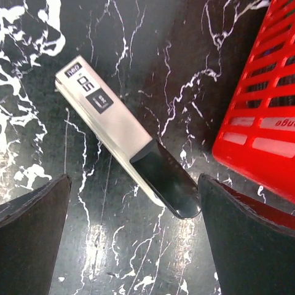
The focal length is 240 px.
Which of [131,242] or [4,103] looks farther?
[131,242]

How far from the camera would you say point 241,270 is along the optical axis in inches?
3.59

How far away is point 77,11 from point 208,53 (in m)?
0.121

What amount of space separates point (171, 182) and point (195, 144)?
0.077 metres

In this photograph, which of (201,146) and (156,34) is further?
(201,146)

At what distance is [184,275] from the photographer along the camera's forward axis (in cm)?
24.8

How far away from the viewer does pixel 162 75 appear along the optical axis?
0.219 m

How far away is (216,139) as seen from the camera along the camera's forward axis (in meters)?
0.224

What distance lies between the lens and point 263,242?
0.076 meters

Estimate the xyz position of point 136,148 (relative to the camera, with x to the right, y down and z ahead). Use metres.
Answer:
(-0.008, 0.001, 0.171)

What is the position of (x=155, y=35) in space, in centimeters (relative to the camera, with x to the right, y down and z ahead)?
(0.7, -9.9, 21.4)

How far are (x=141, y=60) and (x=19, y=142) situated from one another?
0.126m

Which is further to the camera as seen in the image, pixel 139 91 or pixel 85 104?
pixel 139 91

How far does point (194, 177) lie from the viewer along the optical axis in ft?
0.782

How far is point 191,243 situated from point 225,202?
0.158 metres

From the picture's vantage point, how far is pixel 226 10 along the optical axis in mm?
228

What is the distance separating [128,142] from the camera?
0.558ft

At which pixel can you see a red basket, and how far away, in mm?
(283, 123), 145 mm
